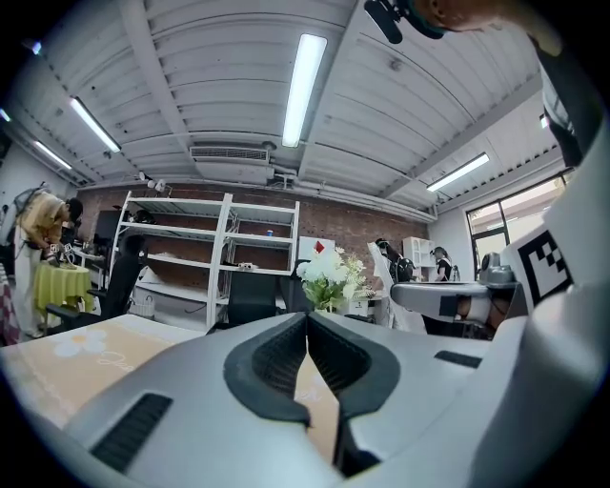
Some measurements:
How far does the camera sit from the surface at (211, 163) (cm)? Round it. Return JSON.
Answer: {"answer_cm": 188}
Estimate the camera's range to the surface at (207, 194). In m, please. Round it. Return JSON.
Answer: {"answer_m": 2.35}
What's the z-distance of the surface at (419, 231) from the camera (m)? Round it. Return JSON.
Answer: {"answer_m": 3.35}
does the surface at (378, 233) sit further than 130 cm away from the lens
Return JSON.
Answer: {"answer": true}
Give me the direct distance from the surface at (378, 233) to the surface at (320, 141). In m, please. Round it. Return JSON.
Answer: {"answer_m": 2.22}
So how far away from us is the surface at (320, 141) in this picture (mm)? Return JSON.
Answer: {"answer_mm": 1861}
